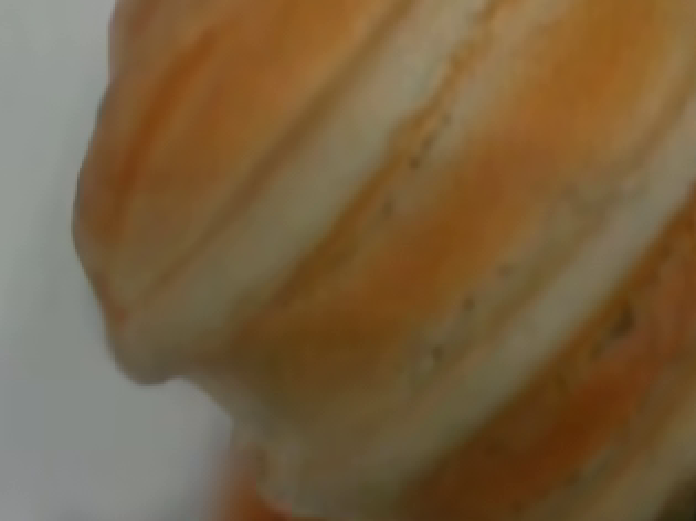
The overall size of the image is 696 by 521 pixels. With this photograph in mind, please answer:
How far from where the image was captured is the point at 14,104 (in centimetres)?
34.4

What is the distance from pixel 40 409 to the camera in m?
0.34

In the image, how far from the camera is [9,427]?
1.117 ft

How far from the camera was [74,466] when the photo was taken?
0.34 meters

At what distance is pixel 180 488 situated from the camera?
0.34 meters

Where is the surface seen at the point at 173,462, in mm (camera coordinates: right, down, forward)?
(-44, 52, 341)

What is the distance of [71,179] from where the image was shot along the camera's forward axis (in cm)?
34.3

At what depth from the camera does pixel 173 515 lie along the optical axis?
341 millimetres

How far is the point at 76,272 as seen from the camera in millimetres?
343

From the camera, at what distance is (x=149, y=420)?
1.120 ft
